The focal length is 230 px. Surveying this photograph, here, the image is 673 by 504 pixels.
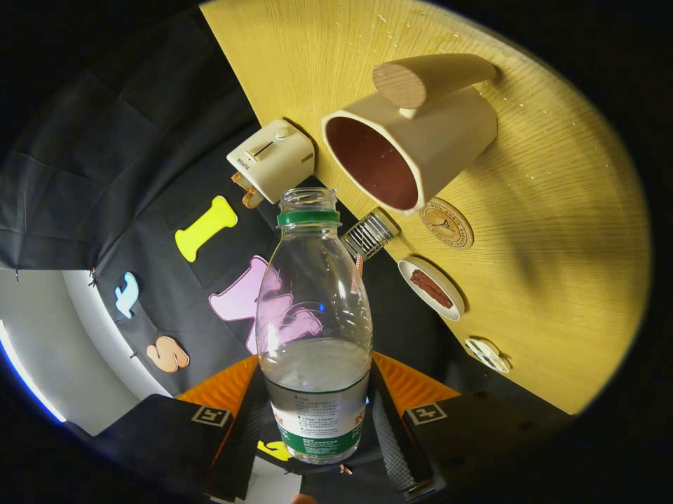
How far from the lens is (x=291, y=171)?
449 mm

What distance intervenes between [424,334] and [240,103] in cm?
125.2

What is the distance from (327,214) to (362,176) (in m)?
0.062

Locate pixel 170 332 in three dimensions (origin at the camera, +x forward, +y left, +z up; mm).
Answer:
(734, 704, -391)

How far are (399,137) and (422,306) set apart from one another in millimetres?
709

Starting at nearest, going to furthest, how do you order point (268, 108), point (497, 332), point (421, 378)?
point (421, 378), point (497, 332), point (268, 108)

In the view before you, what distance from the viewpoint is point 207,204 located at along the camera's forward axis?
777 mm

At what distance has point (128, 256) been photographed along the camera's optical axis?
783 mm

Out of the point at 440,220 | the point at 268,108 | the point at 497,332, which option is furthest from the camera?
the point at 268,108

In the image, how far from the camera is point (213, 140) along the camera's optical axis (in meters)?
0.795

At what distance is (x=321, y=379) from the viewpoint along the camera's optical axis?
92 millimetres

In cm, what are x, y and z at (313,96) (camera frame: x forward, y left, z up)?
(28.5, 3.1, 28.8)

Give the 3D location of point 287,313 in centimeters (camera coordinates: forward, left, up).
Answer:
(9.7, 2.1, -3.1)

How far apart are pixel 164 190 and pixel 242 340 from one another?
0.841m

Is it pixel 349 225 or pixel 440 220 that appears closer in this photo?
pixel 440 220

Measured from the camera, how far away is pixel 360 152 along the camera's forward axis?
0.462 feet

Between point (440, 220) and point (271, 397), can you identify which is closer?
point (271, 397)

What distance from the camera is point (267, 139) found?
393mm

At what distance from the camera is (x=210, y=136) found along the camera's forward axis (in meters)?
0.768

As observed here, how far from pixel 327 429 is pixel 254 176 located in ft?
1.478

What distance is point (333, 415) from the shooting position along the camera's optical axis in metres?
0.092

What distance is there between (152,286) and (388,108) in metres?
1.093
